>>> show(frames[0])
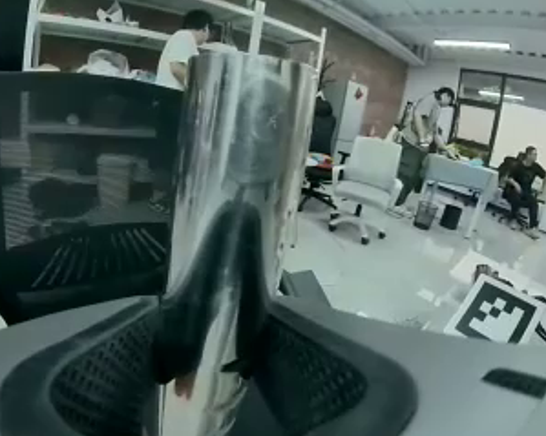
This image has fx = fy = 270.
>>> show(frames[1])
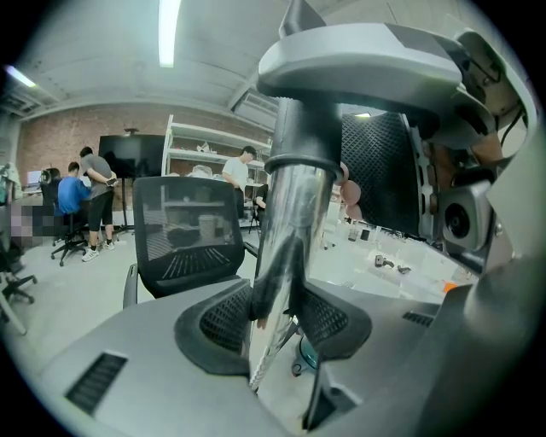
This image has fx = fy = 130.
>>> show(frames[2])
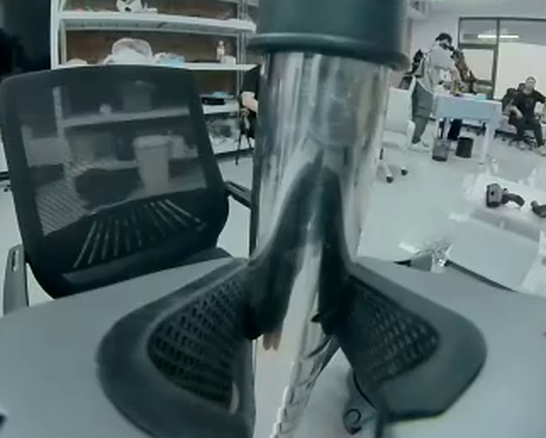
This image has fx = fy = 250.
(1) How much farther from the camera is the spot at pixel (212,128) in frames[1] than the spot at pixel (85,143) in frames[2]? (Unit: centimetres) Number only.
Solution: 190.3
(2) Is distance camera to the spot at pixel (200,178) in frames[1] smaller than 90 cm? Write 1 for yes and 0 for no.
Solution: 1
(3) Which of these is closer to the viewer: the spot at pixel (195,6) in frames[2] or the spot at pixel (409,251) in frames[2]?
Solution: spot at pixel (409,251) in frames[2]
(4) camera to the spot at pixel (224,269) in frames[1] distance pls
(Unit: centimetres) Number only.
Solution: 64.0
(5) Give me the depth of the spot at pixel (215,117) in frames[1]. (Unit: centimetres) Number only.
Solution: 236.7
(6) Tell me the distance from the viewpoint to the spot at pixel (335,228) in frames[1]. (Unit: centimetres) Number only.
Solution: 245.1
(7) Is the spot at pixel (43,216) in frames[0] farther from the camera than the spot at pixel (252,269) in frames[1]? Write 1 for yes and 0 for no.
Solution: 0
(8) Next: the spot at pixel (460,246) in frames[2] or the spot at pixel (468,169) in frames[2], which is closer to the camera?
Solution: spot at pixel (460,246) in frames[2]
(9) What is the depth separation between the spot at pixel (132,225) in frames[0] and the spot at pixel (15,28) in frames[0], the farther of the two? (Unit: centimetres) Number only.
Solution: 63.1
